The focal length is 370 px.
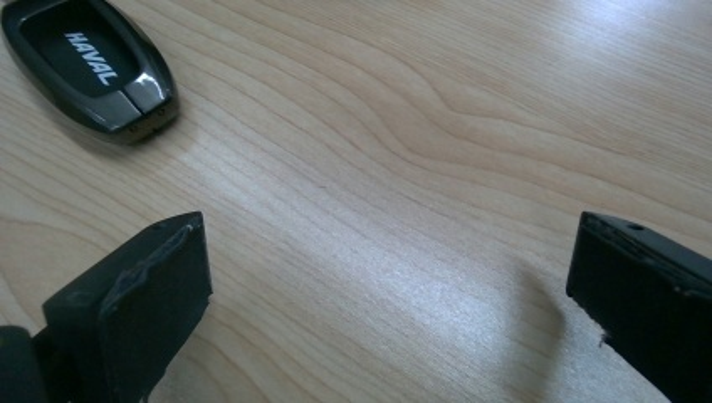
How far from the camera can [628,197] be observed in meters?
0.118

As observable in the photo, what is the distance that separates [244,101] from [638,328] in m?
0.134

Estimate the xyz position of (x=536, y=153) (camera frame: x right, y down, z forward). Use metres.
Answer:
(0.063, -0.016, 0.126)

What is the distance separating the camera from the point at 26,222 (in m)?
0.115

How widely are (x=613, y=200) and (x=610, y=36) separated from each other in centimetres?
8.3

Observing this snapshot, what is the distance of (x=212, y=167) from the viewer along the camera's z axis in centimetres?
12.5

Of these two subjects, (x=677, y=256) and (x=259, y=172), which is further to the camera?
(x=259, y=172)

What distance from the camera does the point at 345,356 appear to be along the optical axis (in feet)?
0.316

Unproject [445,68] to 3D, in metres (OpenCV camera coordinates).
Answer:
(0.036, -0.053, 0.146)

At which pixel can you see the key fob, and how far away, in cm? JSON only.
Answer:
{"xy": [91, 64], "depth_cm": 13.4}

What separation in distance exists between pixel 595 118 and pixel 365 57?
0.090 meters

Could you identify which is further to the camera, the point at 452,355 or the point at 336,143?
the point at 336,143

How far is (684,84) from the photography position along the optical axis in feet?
0.461

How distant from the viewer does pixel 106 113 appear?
0.117 meters

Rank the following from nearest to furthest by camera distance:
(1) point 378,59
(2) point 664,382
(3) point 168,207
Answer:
1. (2) point 664,382
2. (3) point 168,207
3. (1) point 378,59

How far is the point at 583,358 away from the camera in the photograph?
96 mm

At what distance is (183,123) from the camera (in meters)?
0.134

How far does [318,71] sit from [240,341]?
0.337 feet
